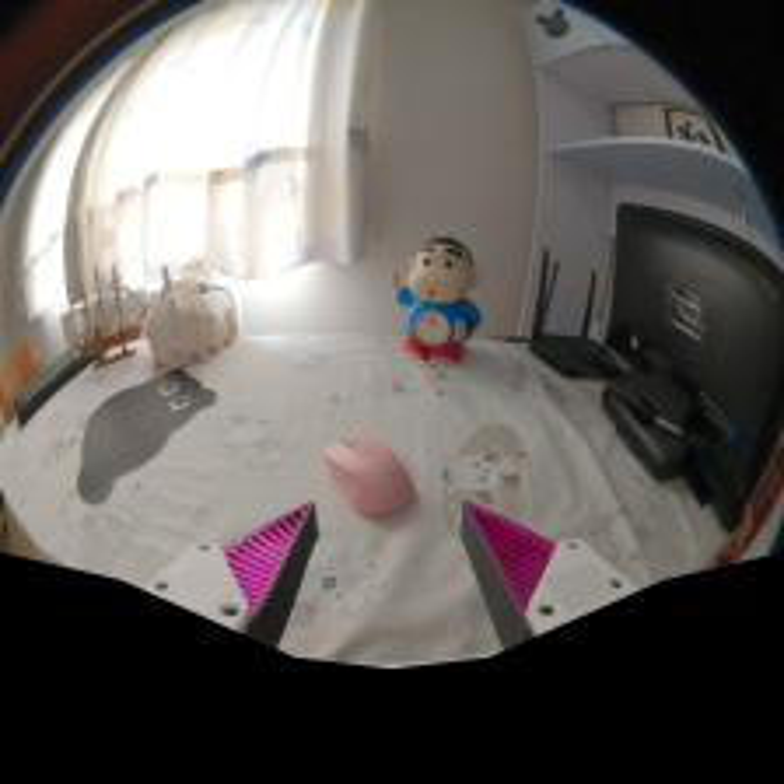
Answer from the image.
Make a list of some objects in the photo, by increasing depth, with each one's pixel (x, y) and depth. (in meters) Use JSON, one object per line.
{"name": "pink computer mouse", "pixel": [365, 470], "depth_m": 0.279}
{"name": "white fabric bag", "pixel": [183, 327], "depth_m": 0.453}
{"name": "cartoon boy figurine", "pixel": [442, 271], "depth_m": 0.459}

